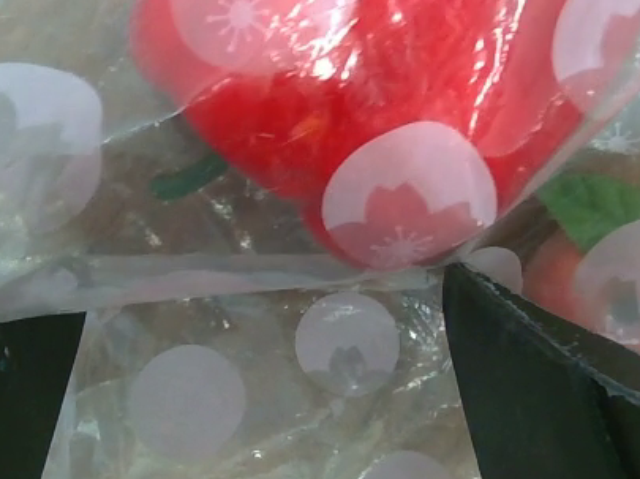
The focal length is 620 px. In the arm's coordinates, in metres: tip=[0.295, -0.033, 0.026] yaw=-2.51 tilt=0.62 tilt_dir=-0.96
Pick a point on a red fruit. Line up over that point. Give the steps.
Red fruit: at (345, 21)
Going straight down, the gripper lands at: (264, 265)
Error right in the image ≈ 0.013 m
Error up in the image ≈ 0.059 m
Image right, in the arm's axes = (cos(yaw), sin(yaw)) = (cos(-2.51), sin(-2.51)) = (-0.807, -0.590)
Image up, in the arm's axes = (-sin(yaw), cos(yaw)) = (0.590, -0.807)
Move = error right * image right + error up * image up = 0.013 * (-0.807, -0.590) + 0.059 * (0.590, -0.807) = (0.024, -0.055) m
Goal = tip + move = (0.295, -0.033) + (0.024, -0.055) = (0.319, -0.088) m
Length of the move = sqrt(0.024^2 + (-0.055)^2) = 0.060 m
Lined up before moving (within 0.02 m)? 0.060 >= 0.02, so no
